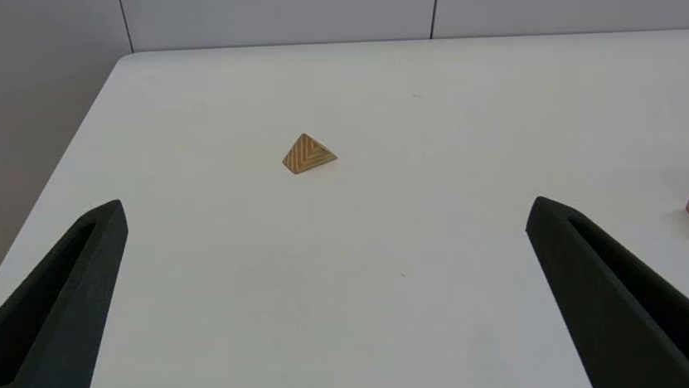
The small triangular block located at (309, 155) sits 501 mm from the camera.
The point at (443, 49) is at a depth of 712 mm.
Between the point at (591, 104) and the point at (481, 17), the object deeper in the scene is the point at (481, 17).
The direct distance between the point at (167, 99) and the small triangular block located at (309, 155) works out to 208 mm.
